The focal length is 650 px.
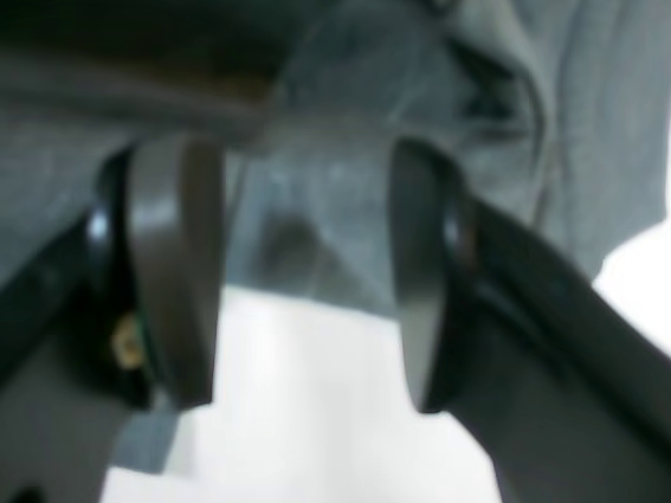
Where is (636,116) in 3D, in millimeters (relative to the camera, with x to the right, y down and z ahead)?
(66, -30, 147)

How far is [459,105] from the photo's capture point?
0.14 metres

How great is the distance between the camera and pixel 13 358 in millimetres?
67

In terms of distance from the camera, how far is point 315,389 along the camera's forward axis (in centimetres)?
17.1

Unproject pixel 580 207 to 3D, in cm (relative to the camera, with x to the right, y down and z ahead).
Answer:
(5.6, -1.0, 15.1)

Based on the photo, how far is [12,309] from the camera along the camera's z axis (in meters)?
0.07

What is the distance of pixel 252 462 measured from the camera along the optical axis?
17.7 cm

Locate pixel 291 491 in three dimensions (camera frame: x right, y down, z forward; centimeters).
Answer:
(-1.3, 6.7, 18.3)

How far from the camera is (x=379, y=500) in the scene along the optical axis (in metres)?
0.19

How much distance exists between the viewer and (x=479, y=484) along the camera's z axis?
0.636ft

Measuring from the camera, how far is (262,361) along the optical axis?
0.17 m

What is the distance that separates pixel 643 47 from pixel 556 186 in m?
0.03

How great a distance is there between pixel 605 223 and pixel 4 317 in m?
0.13

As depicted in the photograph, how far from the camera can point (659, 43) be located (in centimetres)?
14.2

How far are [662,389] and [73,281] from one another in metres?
0.07

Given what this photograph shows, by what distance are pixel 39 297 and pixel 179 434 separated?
10.4 centimetres
